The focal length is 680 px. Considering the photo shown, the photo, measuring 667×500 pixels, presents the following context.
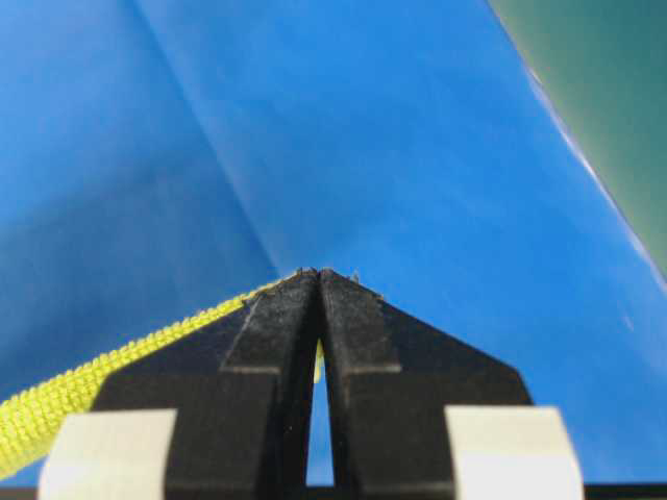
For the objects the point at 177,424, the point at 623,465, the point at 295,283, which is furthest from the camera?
the point at 623,465

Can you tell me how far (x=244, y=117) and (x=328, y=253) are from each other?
0.085 metres

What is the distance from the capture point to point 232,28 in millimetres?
365

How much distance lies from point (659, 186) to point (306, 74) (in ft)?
0.645

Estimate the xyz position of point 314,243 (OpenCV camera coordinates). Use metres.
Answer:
(-0.007, -0.008, 0.335)

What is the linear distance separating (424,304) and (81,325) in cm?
16.2

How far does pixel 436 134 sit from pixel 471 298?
9.0 centimetres

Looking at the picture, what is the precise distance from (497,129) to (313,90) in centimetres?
10.1

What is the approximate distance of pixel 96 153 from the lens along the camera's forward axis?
337 millimetres

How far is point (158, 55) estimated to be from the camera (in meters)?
0.356

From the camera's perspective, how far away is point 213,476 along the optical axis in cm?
7.7

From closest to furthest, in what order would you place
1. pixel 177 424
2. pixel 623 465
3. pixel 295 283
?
pixel 177 424, pixel 295 283, pixel 623 465

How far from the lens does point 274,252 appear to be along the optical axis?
1.088 feet

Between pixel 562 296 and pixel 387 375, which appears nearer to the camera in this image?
pixel 387 375

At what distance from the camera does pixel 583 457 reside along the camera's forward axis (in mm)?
317

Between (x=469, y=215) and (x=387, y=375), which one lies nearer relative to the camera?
(x=387, y=375)

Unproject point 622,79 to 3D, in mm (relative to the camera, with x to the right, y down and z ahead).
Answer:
(164, -101, 379)

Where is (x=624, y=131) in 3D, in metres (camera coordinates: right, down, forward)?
(0.161, -0.070, 0.368)

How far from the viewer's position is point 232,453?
7.7cm

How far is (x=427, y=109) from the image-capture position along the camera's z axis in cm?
36.2

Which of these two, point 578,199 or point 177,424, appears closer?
point 177,424

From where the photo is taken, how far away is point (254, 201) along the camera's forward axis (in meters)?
0.338

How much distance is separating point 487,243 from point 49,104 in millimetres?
232
